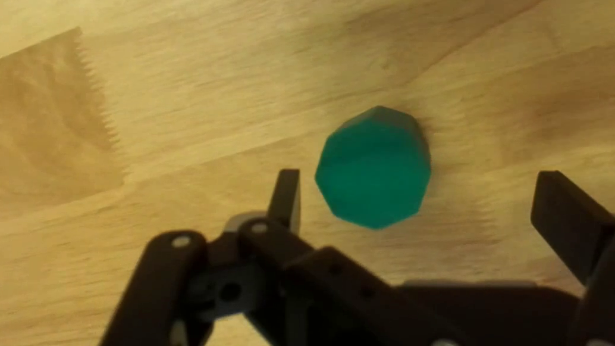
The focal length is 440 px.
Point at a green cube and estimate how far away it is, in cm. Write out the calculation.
Location: (375, 175)
Opposite edges: (322, 150), (427, 183)
Size in the image = sqrt((427 - 322)**2 + (183 - 150)**2) = 110 px
Actual size ~ 3.7 cm
Depth = focal length * actual size / size in the image = 440 * 3.7 / 110 = 14.8 cm
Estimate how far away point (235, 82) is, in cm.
19.1
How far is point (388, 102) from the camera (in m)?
0.180
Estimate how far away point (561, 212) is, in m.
0.141
